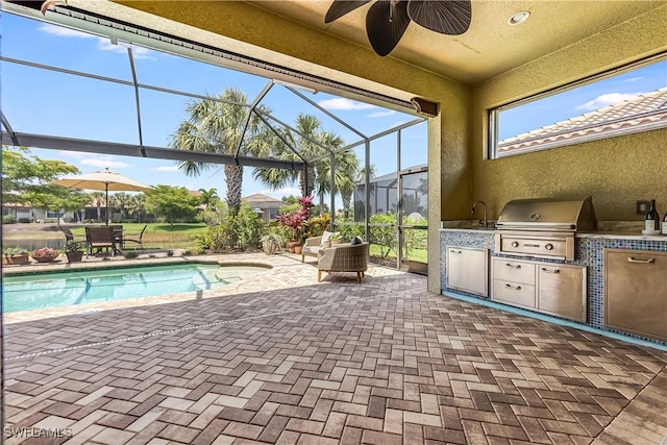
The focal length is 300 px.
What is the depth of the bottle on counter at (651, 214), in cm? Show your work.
Edge pixels: (653, 199), (651, 234)
Physical size: about 33.7 cm
Size in pixels = sqrt((653 - 651)^2 + (234 - 199)^2) = 35 px
Distance = focal length * physical size / size in pixels = 300 * 33.7 / 35 = 288.9 cm
